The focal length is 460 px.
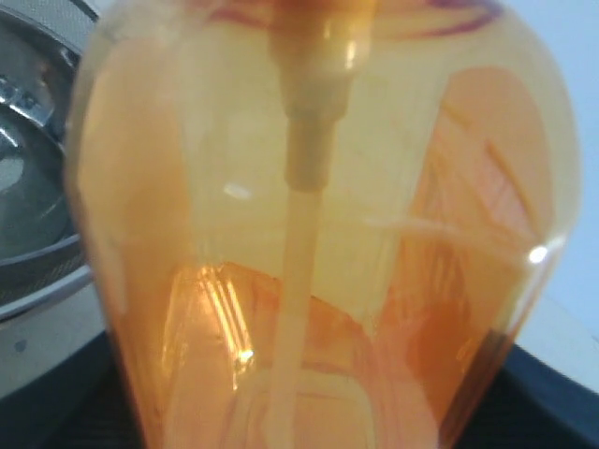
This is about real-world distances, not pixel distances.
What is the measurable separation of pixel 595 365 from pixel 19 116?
2.006ft

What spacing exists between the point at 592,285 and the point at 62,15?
1.907 feet

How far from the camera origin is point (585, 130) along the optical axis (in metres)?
0.43

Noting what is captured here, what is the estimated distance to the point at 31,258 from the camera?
0.528 feet

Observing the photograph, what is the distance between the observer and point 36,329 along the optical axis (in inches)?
8.21

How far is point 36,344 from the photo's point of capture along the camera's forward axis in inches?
8.04

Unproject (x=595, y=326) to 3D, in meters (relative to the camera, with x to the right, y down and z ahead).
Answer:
(0.366, 0.150, 0.573)

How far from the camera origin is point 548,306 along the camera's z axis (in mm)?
558

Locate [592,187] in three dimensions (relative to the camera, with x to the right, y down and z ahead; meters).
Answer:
(0.294, -0.018, 0.465)

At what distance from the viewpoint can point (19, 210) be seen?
20.7cm

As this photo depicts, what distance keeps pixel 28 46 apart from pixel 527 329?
49.8 cm

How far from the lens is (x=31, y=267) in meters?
0.16

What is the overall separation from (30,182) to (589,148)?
1.515 feet

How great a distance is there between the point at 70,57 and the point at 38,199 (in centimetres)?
7.7

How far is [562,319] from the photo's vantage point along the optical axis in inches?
21.95

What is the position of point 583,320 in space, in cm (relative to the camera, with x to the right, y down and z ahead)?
(35.0, 14.2, 57.2)

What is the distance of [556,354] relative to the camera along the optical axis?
493 mm
